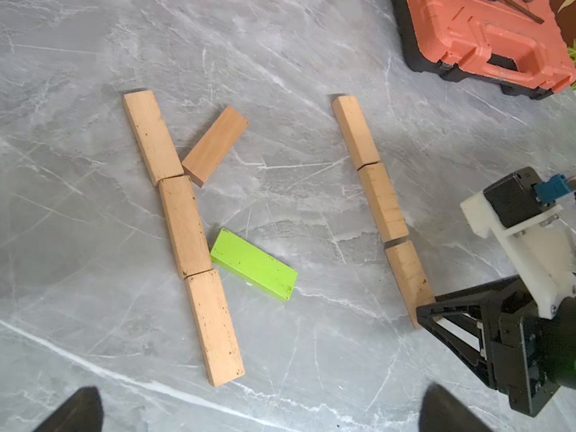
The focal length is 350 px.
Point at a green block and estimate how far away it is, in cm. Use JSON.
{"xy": [235, 254], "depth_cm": 28.3}
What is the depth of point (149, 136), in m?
0.285
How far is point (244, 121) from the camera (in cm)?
32.4
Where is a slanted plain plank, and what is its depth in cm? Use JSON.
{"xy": [200, 163], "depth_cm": 29.6}
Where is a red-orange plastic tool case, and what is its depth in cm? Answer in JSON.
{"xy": [466, 36], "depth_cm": 41.8}
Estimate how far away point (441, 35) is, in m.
0.406
